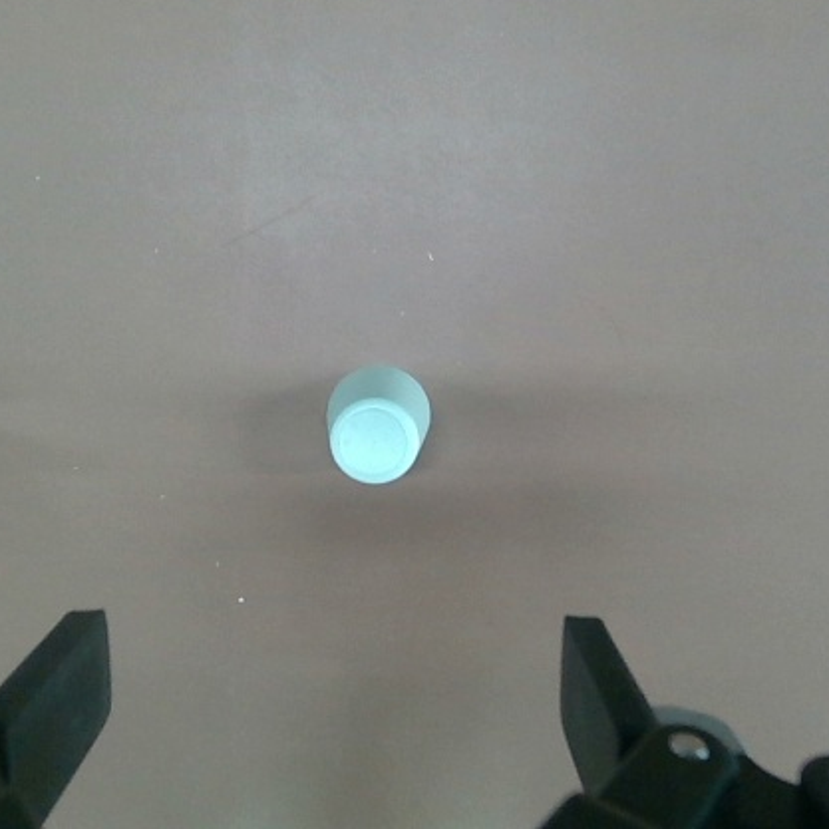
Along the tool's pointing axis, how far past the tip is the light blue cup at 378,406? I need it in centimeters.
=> 32.2
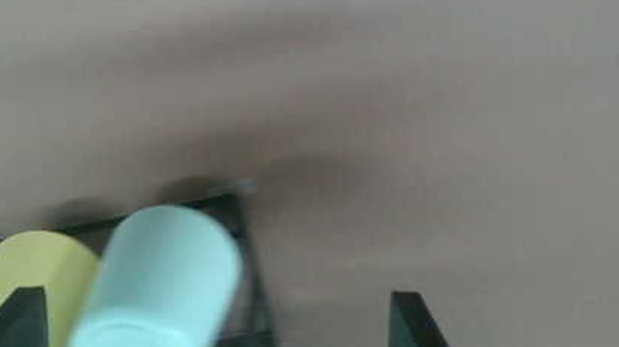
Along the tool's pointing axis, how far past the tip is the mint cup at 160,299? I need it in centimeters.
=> 9.2
